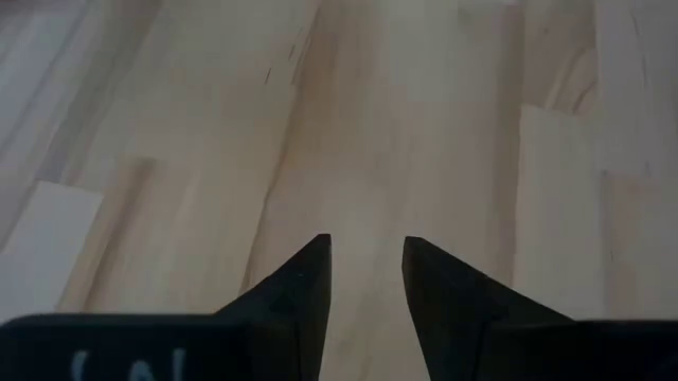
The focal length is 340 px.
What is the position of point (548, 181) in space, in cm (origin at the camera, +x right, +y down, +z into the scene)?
(11.5, -0.7, 18.9)

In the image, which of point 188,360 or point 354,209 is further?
point 354,209

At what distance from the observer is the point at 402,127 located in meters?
0.20

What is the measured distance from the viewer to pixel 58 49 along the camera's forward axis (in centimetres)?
21.0

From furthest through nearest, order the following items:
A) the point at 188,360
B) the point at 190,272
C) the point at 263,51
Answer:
the point at 263,51
the point at 190,272
the point at 188,360

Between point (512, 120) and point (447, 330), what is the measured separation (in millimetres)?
167

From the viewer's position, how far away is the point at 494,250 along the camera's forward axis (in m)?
0.18

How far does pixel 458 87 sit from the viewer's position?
20.8cm

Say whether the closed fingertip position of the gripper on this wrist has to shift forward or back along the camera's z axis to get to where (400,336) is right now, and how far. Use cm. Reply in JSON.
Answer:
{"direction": "forward", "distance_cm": 5.2}

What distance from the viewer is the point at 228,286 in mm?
166

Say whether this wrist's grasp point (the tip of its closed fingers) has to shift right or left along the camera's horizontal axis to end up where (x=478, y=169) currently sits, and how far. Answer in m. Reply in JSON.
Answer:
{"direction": "right", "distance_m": 0.066}

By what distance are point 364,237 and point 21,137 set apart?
7.84 inches

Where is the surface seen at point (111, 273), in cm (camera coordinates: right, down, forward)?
(-11.3, 3.9, 16.7)

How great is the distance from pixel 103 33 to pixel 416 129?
0.20 metres

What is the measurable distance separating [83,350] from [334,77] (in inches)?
7.70

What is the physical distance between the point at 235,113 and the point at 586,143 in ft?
0.67

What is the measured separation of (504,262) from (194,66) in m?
0.21

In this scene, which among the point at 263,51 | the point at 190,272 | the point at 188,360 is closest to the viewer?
the point at 188,360

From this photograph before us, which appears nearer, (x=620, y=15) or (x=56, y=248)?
(x=56, y=248)

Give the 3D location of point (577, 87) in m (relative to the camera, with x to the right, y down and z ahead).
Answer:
(0.147, -0.066, 0.211)

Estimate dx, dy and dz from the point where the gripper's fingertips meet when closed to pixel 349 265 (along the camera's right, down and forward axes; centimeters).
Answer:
(-0.6, 1.7, 6.3)

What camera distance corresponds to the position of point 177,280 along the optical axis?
0.547ft

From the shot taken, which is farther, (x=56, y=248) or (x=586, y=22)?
(x=586, y=22)

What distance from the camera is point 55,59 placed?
0.681 ft

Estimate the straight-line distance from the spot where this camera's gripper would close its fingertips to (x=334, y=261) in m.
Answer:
0.07

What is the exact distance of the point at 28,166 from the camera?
0.18 metres

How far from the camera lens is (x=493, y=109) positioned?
0.20 metres
